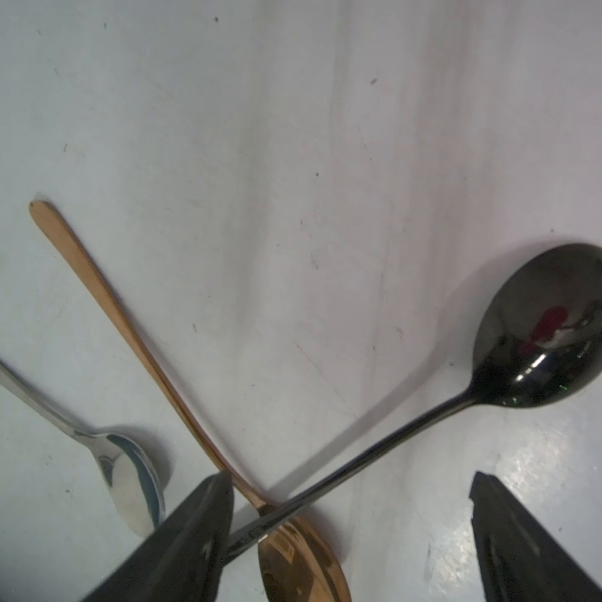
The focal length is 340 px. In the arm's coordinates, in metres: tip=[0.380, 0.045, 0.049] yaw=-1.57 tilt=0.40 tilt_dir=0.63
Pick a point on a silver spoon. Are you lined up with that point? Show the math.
Silver spoon: pixel (128, 473)
Spot straight below the gripper: (374, 429)
Offset right in the image ≈ -0.108 m
Offset up in the image ≈ -0.030 m
Image right, in the arm's axes = (cos(yaw), sin(yaw)) = (cos(-1.57), sin(-1.57)) = (0.001, -1.000)
Image up, in the arm's axes = (-sin(yaw), cos(yaw)) = (1.000, 0.001)
Move = offset right * image right + offset up * image up = -0.108 * (0.001, -1.000) + (-0.030) * (1.000, 0.001) = (-0.030, 0.108) m
New position = tip + move = (0.380, 0.045) + (-0.030, 0.108) = (0.350, 0.153) m
Length of the move = sqrt((-0.030)^2 + 0.108^2) = 0.112 m
Lined up (within 0.02 m)? 0.112 >= 0.02, so no
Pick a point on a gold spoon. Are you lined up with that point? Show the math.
Gold spoon: pixel (302, 573)
Spot straight below the gripper: (374, 429)
Offset right in the image ≈ -0.024 m
Offset up in the image ≈ -0.052 m
Image right, in the arm's axes = (cos(yaw), sin(yaw)) = (cos(-1.57), sin(-1.57)) = (0.001, -1.000)
Image up, in the arm's axes = (-sin(yaw), cos(yaw)) = (1.000, 0.001)
Move = offset right * image right + offset up * image up = -0.024 * (0.001, -1.000) + (-0.052) * (1.000, 0.001) = (-0.052, 0.024) m
New position = tip + move = (0.380, 0.045) + (-0.052, 0.024) = (0.328, 0.069) m
Length of the move = sqrt((-0.052)^2 + 0.024^2) = 0.057 m
Lined up (within 0.02 m)? 0.057 >= 0.02, so no
